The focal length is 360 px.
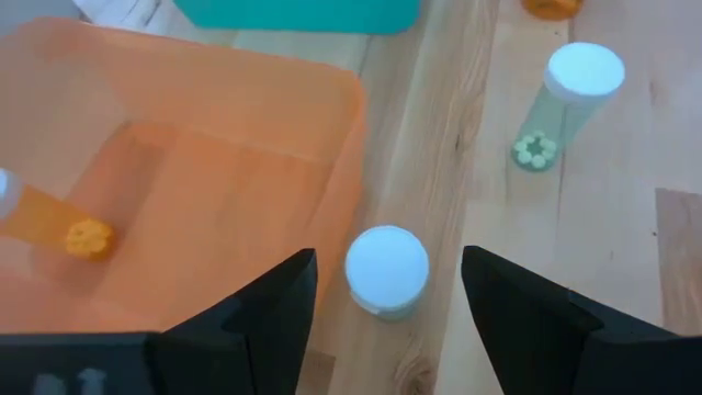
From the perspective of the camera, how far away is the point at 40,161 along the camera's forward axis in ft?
0.685

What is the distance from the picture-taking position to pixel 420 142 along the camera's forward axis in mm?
201

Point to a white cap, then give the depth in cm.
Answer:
[386,269], 11.0 cm

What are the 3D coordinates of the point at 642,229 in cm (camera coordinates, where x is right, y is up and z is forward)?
(13.7, -1.4, 16.7)

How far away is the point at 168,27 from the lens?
26.7 centimetres

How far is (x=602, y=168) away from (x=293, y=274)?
176 mm

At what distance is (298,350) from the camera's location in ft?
0.285

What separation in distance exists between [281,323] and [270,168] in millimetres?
141

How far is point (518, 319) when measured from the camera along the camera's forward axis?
0.244 feet

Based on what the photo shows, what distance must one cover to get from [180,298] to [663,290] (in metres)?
0.225

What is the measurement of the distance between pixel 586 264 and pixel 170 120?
0.244 meters

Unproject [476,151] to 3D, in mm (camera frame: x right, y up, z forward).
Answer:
(67, 27, 194)

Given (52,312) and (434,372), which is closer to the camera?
(434,372)

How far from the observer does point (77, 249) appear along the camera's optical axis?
0.182 metres

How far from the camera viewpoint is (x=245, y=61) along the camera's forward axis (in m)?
0.153

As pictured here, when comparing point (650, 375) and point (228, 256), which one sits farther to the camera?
point (228, 256)

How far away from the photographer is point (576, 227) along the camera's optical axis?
0.171 meters

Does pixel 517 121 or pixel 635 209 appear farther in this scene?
pixel 517 121
